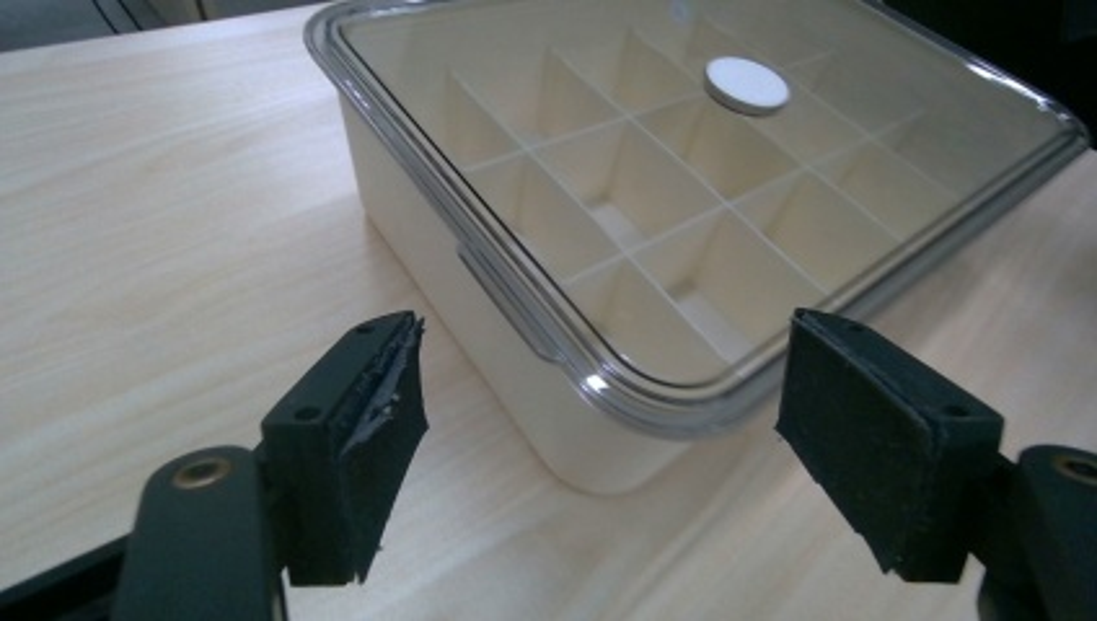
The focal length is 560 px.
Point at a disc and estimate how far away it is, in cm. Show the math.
Position in the image: (746, 84)
Edge pixels: (708, 68), (782, 105)
Apparent span = √((782 − 708)² + (105 − 68)²) = 83 px
Physical span ≈ 3.4 cm
Distance = focal length × physical span / apparent span = 560 × 3.4 / 83 = 22.9 cm
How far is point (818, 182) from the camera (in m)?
0.255
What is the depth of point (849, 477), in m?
0.081
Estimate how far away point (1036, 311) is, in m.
0.302
